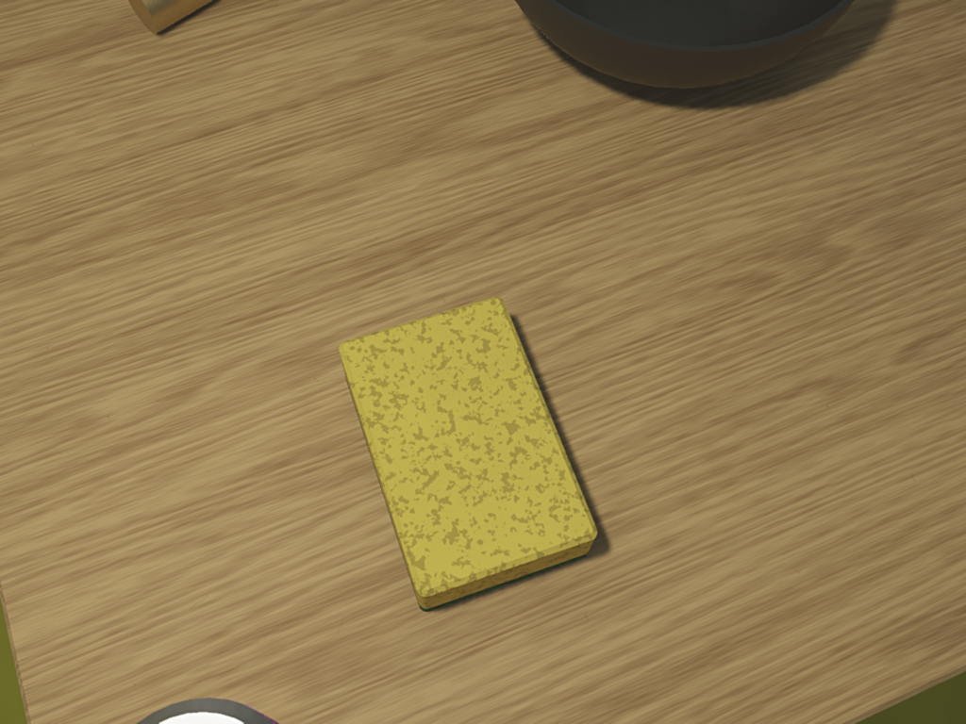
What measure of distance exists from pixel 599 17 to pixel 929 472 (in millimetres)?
275

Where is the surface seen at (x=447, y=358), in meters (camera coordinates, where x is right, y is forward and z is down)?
(-0.014, 0.398, -0.001)

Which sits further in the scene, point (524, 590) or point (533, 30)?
point (533, 30)

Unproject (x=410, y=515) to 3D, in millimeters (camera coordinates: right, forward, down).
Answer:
(-27, 370, 57)

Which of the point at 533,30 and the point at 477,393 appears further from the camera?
the point at 533,30

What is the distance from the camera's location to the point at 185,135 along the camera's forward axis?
479 mm

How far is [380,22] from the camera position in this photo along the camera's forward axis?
0.51 metres

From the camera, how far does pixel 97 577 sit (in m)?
0.39

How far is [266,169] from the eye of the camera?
472 mm

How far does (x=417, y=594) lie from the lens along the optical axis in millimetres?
366

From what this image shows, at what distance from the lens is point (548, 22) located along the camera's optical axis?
0.44 meters

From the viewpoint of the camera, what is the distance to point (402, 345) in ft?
1.31

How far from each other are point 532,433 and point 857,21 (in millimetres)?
305

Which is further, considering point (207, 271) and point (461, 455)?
point (207, 271)

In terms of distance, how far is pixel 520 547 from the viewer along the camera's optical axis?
36.7cm

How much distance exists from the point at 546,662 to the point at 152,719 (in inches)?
6.86

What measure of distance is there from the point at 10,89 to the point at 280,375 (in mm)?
210
